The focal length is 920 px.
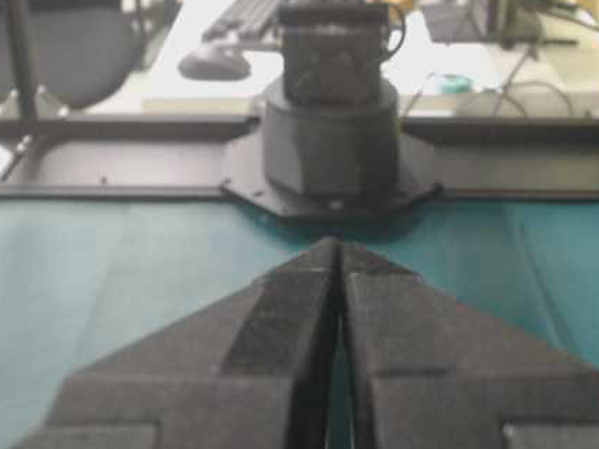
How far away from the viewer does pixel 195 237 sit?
0.66m

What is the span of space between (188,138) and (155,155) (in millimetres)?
45

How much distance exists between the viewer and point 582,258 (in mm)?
615

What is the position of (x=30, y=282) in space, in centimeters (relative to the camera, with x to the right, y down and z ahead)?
(-18.1, 3.9, 62.4)

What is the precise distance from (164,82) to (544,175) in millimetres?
621

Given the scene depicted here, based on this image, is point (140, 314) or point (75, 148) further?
point (75, 148)

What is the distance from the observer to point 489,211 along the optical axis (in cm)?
67.2

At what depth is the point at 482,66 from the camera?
1292 millimetres

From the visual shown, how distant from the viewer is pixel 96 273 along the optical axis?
630 mm

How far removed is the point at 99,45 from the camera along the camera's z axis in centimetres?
174.8

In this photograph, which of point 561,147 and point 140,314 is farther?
point 561,147

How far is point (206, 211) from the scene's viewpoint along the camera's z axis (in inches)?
27.37

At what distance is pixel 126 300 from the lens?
599 millimetres

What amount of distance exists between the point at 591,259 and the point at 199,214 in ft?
0.94

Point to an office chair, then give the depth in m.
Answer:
(76, 51), 1.716 m

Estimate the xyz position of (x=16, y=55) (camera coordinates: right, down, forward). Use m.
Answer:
(-0.238, -0.142, 0.781)

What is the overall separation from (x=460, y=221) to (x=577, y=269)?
94 millimetres
